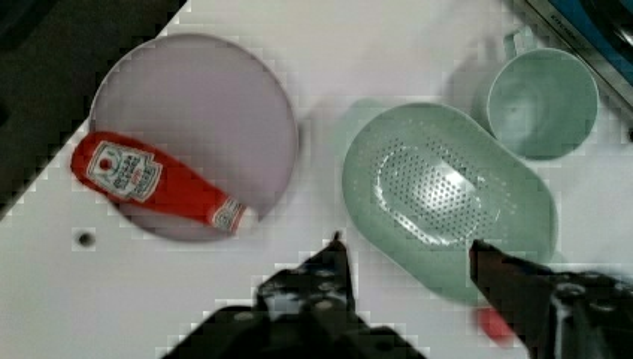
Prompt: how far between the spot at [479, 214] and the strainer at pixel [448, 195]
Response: Around 1.6 inches.

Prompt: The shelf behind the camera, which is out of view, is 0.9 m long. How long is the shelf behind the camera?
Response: The shelf behind the camera is 0.9 m long.

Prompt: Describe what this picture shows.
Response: A ketchup bottle lies on a purplish-grey plate beside a pale green strainer and a matching mug on a white surface, with dark gripper fingers at the bottom edge.

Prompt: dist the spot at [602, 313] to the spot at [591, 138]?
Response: Around 22.1 inches.

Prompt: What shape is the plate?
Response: Round and flat

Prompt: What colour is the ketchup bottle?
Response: The ketchup bottle is red.

